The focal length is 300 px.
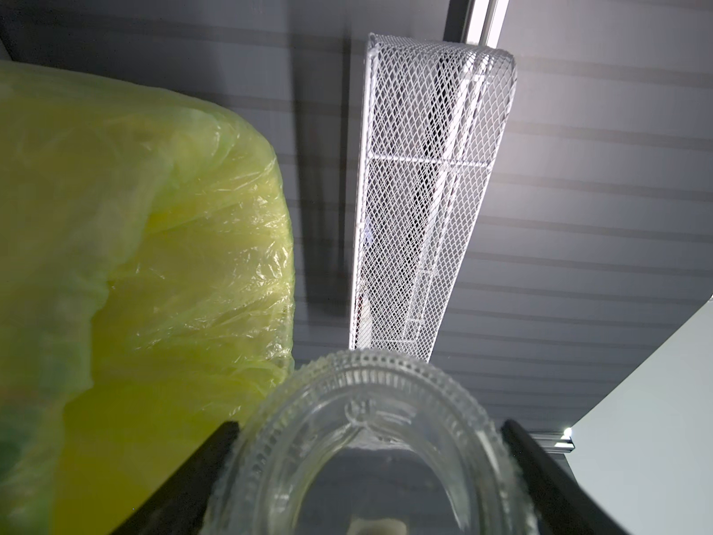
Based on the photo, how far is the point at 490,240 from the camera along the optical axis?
42.6 cm

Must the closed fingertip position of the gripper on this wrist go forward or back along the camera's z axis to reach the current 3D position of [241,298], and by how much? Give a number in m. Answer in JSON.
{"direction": "forward", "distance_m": 0.182}

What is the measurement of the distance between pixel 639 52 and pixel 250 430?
447 millimetres

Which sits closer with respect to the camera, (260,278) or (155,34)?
(260,278)

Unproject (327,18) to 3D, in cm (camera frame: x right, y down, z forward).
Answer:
(-2.7, -22.4, 29.0)

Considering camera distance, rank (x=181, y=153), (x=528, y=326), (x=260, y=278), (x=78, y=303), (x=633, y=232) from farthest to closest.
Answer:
(x=528, y=326) → (x=633, y=232) → (x=260, y=278) → (x=181, y=153) → (x=78, y=303)

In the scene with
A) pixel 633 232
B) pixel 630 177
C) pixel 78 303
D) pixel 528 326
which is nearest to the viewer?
pixel 78 303

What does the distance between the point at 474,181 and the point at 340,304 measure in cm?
32.9

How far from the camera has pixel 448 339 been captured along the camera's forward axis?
557mm

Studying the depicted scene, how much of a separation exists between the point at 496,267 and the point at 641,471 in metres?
0.53

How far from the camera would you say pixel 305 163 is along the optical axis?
1.236ft

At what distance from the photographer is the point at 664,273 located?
1.453 ft

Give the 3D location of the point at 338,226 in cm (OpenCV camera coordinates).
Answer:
(-2.5, -5.5, 42.9)

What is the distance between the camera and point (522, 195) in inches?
15.10

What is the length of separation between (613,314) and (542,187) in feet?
0.97

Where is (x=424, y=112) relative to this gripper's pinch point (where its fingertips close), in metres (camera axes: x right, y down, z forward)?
(0.047, -0.156, 0.122)

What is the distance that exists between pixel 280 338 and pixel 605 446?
0.79 meters

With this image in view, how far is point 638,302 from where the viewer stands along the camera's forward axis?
480 millimetres

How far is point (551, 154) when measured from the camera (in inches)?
13.84

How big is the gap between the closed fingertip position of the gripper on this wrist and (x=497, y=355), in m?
0.57

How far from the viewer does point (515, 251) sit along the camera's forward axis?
435 millimetres

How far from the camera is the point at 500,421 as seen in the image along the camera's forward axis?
0.74 metres

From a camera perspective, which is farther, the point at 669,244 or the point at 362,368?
the point at 669,244

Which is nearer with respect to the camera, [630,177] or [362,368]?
[362,368]

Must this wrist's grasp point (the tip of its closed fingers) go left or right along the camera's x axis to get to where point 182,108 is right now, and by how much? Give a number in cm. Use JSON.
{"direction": "left", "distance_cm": 6.6}

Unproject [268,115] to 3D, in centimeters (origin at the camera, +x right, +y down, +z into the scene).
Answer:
(-10.0, -16.2, 34.4)

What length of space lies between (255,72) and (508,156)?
301 millimetres
